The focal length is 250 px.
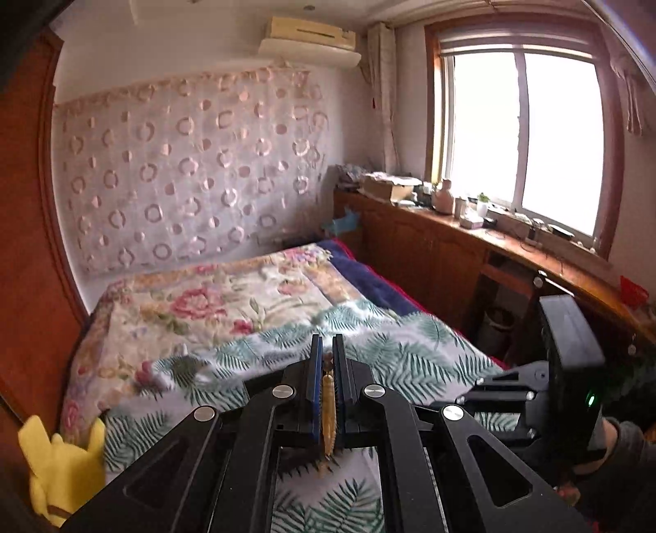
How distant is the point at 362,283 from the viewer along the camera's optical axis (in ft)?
4.005

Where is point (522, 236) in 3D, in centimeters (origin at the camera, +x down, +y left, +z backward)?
(-26.5, -122.2, -122.0)

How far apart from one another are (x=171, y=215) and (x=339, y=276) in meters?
1.416

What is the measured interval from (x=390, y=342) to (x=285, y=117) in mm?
1983

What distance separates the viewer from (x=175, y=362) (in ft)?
2.187

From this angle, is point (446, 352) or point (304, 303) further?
point (304, 303)

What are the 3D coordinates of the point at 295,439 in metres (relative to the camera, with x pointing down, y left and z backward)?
(0.047, 0.009, -0.063)

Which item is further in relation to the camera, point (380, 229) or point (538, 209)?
point (380, 229)

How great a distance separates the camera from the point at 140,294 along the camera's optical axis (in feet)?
3.315

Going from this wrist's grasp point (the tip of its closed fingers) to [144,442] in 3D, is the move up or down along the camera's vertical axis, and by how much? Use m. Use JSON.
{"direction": "down", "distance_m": 0.205}

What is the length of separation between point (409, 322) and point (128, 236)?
205.6 centimetres

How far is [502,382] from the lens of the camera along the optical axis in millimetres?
163

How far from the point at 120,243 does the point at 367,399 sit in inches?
86.73

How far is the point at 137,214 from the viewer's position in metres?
1.490

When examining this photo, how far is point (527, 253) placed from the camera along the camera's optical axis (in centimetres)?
100.8

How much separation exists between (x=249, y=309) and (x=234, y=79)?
1760 mm

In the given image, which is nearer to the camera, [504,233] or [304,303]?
[304,303]

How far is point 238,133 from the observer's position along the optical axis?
1635 millimetres

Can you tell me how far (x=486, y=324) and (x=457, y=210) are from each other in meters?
0.781

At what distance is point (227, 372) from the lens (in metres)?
0.627

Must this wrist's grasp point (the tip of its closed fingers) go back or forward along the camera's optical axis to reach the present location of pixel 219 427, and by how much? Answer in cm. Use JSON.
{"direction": "back", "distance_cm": 7.0}

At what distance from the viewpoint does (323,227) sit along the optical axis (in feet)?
7.050

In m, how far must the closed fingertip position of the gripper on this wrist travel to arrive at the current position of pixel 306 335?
0.722

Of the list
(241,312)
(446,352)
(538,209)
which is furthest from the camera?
(538,209)

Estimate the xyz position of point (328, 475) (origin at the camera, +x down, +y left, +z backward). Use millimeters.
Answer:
(244, -1, -243)

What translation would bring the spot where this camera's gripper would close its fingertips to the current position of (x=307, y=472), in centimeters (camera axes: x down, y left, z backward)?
(20.7, 2.5, -11.6)

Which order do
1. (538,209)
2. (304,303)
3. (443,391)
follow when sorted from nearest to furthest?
(443,391) → (304,303) → (538,209)
